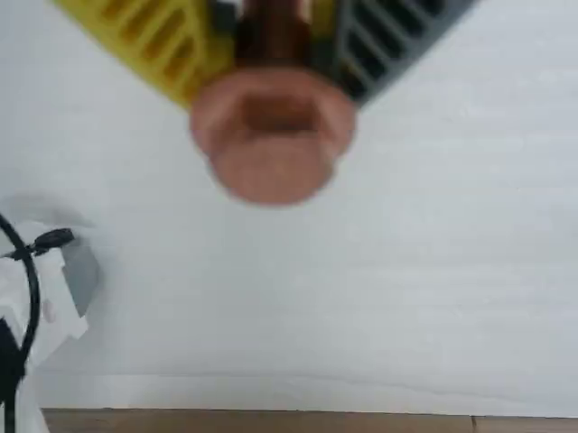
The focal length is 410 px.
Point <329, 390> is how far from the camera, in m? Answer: 0.32 m
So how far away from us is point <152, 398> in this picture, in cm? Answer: 32 cm
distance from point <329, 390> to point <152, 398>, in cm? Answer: 14 cm
